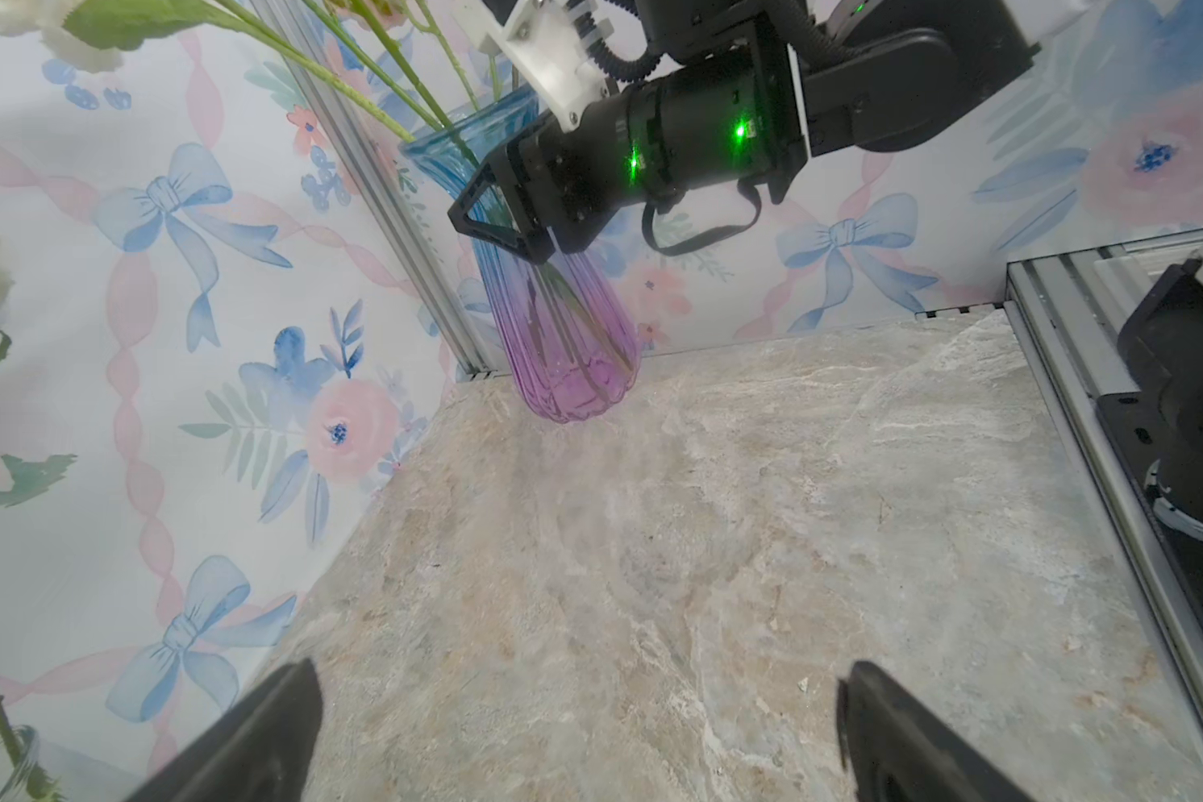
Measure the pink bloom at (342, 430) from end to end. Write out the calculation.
True size: about 12.0 cm
Edge pixels: (306, 426), (393, 436)
Size in pixels = sqrt((393 - 306)^2 + (436 - 426)^2) = 88 px
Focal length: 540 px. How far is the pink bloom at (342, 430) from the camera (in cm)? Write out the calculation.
Distance from the camera = focal length * true size / size in pixels = 540 * 12.0 / 88 = 73.6 cm
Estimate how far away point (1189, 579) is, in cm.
31.4
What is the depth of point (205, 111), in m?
0.597
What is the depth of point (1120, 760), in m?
0.277
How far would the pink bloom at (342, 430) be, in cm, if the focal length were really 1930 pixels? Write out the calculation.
Distance from the camera = focal length * true size / size in pixels = 1930 * 12.0 / 88 = 263.2 cm
